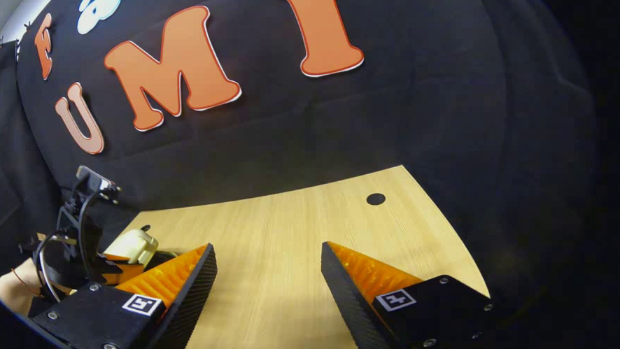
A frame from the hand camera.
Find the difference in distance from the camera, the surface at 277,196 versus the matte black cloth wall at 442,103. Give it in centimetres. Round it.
The surface at 277,196 is farther by 16 centimetres.
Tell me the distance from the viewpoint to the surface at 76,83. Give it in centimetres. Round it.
It's 37 centimetres away.
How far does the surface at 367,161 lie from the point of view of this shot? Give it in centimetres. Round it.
Its depth is about 67 centimetres.
